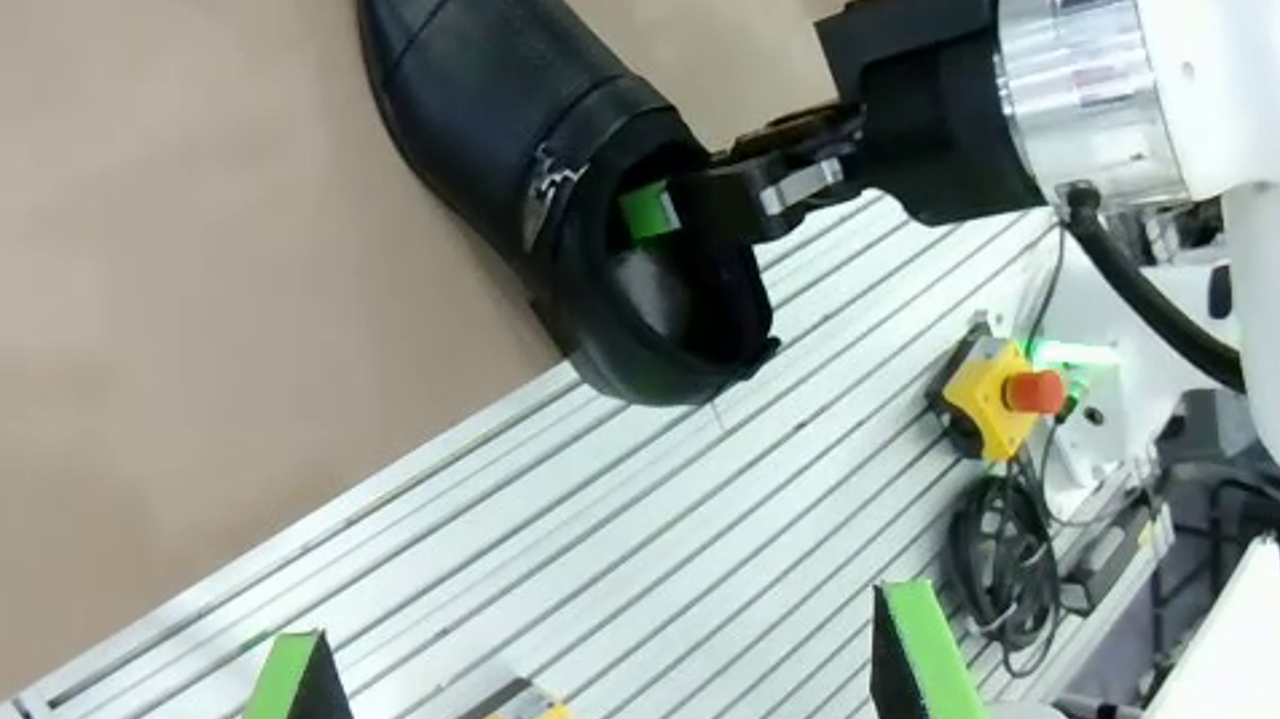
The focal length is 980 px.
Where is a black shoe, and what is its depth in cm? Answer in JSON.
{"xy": [519, 119], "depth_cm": 39.0}
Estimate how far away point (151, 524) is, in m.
0.37
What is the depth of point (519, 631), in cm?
60.5
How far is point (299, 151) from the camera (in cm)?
40.3
